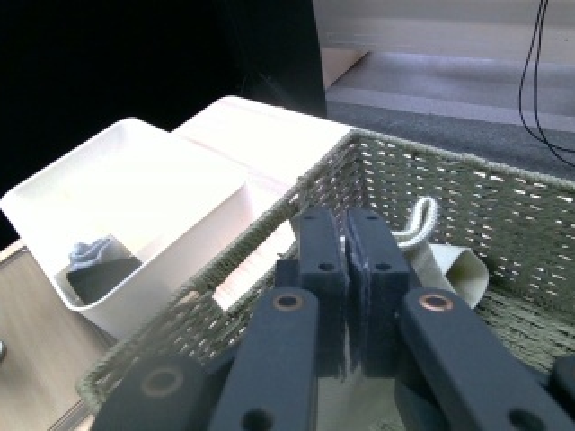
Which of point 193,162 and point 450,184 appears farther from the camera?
point 193,162

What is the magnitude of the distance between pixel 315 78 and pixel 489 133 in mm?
691

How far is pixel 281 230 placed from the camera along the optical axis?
1.394 ft

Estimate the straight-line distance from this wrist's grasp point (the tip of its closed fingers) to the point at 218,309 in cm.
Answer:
17.9

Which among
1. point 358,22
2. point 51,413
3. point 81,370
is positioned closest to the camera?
point 51,413

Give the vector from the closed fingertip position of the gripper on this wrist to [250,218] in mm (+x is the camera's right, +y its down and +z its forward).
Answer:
(-51, -5, 292)

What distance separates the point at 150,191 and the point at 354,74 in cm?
178.2

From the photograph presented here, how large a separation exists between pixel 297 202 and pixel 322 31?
166.6cm

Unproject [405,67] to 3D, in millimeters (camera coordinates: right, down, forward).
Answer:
(599, -754, 1955)

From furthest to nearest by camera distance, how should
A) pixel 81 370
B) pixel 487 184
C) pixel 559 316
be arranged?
pixel 81 370 → pixel 559 316 → pixel 487 184

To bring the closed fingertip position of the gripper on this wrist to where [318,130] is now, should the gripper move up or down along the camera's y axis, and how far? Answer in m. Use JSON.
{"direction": "up", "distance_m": 0.129}

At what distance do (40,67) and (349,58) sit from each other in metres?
1.453

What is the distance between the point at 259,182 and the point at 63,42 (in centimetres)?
100.3

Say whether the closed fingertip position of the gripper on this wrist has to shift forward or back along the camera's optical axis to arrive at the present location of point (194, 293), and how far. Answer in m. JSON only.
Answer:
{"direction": "forward", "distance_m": 0.140}

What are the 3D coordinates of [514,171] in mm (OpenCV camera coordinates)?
(143, -28, 238)

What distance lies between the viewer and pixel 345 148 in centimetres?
31.5

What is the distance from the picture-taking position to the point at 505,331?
0.282m

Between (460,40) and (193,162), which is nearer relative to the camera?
(193,162)

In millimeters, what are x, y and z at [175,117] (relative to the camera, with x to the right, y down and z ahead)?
(-421, -368, 1478)

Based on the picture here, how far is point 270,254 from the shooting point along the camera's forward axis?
0.405m

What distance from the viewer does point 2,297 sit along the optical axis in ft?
1.562

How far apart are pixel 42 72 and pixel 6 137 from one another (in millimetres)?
209

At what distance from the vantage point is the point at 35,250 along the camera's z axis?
0.401 m

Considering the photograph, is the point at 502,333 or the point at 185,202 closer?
the point at 502,333

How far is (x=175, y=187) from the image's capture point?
508mm

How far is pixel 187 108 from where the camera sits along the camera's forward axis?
1503mm

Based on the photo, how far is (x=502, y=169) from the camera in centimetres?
24.4
